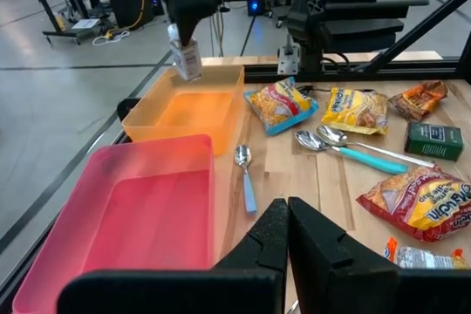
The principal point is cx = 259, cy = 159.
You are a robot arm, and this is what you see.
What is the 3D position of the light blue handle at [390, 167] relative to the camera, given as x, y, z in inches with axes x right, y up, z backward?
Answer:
(8.1, -0.5, -17.4)
